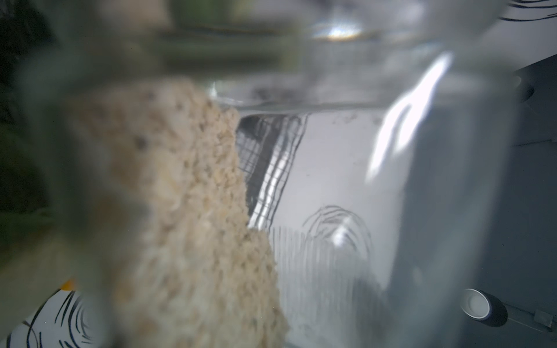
Need depth of the spot at (238,305) from the camera. [inches]

3.6 inches

How far away from the viewer does the spot at (329,285) sit? [inches]

10.6 inches

Using depth, how far is the spot at (70,317) from the spot at (314,317)? [inches]

16.5 inches

Does the spot at (314,317) appear deeper in the image than the spot at (50,335)? Reply YES or NO.

NO

Find the distance between the spot at (213,292) and the camera. [inches]

3.3 inches

Range to the spot at (70,317)? [inches]

13.3 inches

So how far away from us is the spot at (48,306) in this picture? [inches]

13.0 inches

